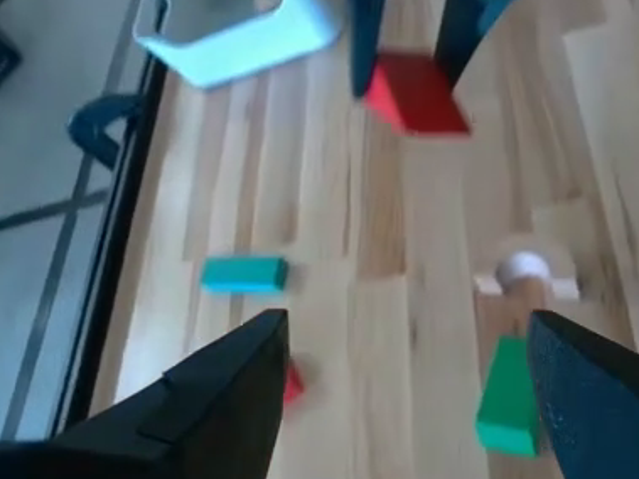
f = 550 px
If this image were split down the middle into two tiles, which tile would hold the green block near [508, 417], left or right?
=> right
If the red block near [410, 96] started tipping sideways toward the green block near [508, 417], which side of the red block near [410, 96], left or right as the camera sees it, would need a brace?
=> right
